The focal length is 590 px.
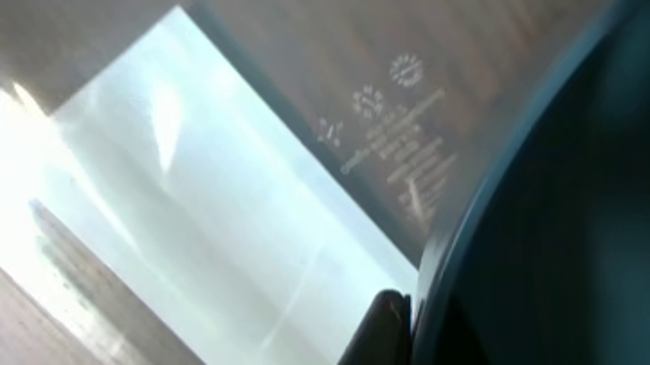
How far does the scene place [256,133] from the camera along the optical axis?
184mm

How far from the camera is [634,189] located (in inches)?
4.70

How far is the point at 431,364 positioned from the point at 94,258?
14.9 cm

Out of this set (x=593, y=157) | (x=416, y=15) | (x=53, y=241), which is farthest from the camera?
(x=53, y=241)

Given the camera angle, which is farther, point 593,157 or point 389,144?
point 389,144

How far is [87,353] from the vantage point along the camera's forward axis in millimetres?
205

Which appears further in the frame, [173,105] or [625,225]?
[173,105]

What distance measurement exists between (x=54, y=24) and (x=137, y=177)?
0.167ft

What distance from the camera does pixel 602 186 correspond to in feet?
0.386

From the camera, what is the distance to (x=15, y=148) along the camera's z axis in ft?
0.621

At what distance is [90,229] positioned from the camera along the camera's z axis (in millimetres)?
194

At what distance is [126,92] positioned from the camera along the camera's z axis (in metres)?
0.183

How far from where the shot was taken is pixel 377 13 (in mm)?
174

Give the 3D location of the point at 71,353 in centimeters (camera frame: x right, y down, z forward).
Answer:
(-7.9, 5.4, 20.5)

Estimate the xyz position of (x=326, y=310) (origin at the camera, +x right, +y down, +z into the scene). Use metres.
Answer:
(0.001, 0.041, 0.196)

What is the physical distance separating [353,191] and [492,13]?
0.231 feet

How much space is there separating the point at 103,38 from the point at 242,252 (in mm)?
77

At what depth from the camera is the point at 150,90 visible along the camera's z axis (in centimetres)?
18.3

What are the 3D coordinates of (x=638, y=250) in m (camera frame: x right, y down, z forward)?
(0.071, 0.016, 0.125)

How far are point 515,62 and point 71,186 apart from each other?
14.2 cm

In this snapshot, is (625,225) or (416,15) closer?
(625,225)

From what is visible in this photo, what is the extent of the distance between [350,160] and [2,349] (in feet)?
0.412

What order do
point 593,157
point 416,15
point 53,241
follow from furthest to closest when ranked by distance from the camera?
point 53,241 → point 416,15 → point 593,157
